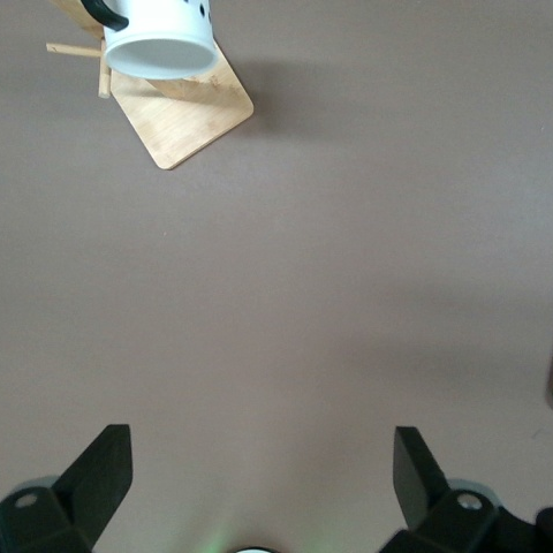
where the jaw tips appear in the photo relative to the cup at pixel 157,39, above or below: below
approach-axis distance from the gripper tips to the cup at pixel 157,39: 0.198 m
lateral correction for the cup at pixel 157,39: left
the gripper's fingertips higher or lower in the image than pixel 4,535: higher
